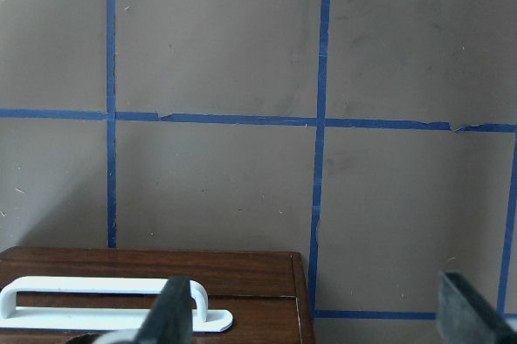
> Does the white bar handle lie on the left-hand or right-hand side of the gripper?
left
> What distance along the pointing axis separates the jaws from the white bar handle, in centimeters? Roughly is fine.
15 centimetres
